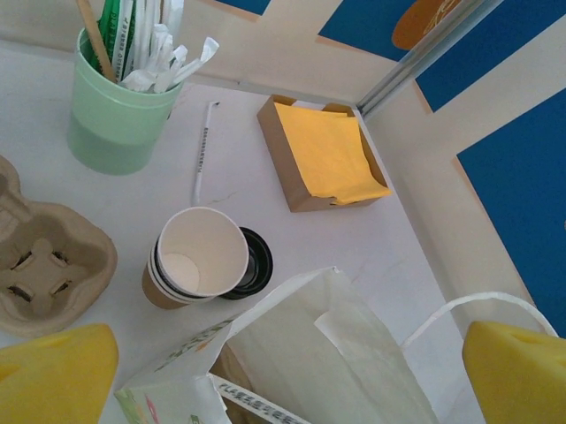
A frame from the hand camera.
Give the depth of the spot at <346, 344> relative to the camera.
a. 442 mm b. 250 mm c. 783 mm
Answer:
b.
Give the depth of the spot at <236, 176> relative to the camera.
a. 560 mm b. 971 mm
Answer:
a.
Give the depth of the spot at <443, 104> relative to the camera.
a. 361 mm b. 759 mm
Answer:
b.
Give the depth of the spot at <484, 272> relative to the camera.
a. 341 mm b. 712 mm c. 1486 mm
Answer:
b.
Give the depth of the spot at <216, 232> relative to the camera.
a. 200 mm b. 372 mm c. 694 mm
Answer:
b.
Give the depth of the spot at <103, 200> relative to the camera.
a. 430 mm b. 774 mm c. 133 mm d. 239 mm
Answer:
a.
